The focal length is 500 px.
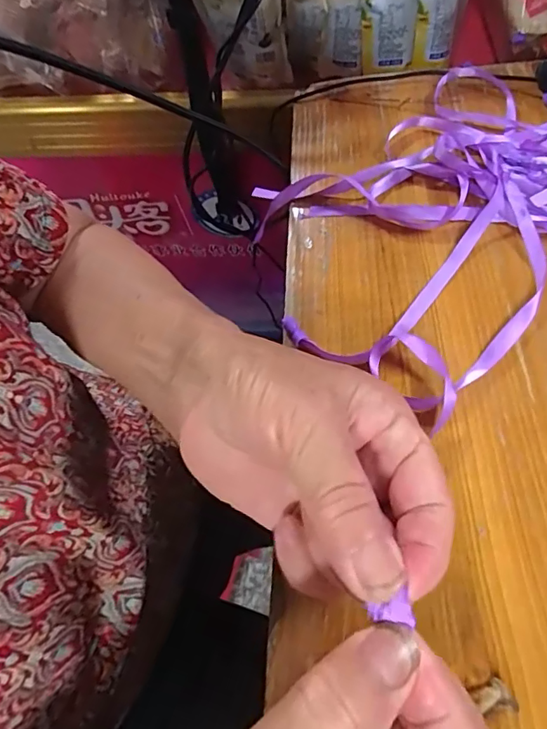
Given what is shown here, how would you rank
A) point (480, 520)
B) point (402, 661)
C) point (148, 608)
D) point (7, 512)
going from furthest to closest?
point (148, 608) > point (7, 512) > point (480, 520) > point (402, 661)

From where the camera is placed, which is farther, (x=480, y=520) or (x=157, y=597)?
(x=157, y=597)

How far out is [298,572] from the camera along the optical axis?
206mm

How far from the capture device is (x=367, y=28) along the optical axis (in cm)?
43.7

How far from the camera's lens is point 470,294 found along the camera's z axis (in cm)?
29.6

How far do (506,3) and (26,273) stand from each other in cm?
48.3

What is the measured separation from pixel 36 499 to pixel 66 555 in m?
0.052

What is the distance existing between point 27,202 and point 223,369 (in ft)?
0.563

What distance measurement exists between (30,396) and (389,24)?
0.449m

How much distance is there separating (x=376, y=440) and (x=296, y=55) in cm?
47.6

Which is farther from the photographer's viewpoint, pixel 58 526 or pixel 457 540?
pixel 58 526

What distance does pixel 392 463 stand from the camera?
19.5 centimetres

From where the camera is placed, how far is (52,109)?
1.746ft

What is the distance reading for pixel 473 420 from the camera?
0.264m

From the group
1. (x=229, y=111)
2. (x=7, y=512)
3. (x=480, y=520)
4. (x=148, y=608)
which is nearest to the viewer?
(x=480, y=520)

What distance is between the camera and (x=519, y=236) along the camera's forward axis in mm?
307

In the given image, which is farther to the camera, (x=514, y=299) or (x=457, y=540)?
(x=514, y=299)

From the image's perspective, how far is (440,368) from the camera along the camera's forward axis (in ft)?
0.897

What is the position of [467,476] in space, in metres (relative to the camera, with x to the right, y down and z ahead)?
(0.101, 0.054, 0.255)

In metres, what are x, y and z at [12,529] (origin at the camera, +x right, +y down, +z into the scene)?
(-0.123, 0.074, 0.289)

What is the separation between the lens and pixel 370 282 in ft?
1.045

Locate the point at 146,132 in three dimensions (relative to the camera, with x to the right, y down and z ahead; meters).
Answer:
(-0.135, -0.257, 0.529)

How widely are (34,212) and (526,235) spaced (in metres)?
0.306
